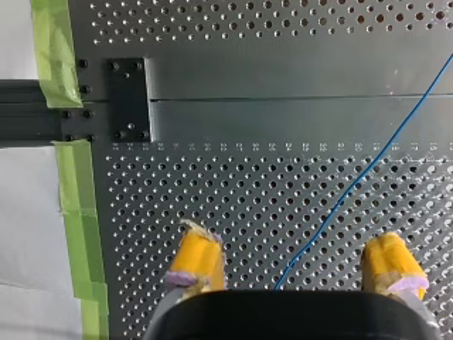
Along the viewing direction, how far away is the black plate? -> 513 millimeters
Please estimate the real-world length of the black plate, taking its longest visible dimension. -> 96 millimeters
